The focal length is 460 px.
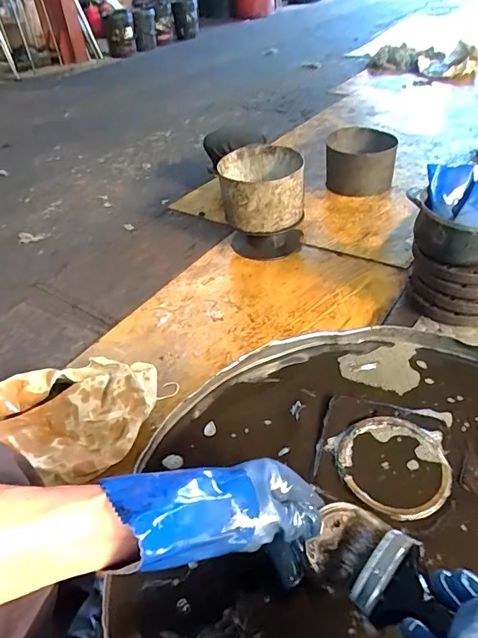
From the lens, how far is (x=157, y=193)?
6.551 feet

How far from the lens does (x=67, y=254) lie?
1651mm

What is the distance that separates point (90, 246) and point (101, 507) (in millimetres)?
1462

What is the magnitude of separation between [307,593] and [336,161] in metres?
1.75

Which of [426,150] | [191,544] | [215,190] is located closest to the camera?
[191,544]

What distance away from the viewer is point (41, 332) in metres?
1.36

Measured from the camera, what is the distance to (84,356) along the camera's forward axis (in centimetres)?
126.1

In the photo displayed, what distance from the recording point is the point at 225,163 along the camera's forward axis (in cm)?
159.1

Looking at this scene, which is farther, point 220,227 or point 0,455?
point 220,227

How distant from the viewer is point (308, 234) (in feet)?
5.56

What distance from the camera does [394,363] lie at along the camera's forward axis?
25.06 inches

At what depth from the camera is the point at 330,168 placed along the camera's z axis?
1946 mm

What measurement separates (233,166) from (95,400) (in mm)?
1006

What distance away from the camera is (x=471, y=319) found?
3.878ft

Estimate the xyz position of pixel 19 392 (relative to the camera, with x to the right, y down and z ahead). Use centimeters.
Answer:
(-49.9, 16.8, 104.5)

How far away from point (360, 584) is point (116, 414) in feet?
2.24

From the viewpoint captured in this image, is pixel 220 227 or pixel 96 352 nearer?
pixel 96 352

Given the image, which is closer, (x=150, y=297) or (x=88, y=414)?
(x=88, y=414)

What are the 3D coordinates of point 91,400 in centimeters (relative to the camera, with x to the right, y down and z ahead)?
(-31.0, 17.2, 96.4)

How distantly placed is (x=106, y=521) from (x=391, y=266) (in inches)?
53.16

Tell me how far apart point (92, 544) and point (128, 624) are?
0.703 ft

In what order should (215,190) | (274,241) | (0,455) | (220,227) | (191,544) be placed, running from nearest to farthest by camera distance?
(191,544) → (0,455) → (274,241) → (220,227) → (215,190)

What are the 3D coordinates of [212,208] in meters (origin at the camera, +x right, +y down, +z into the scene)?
(-0.110, -0.461, 1.910)
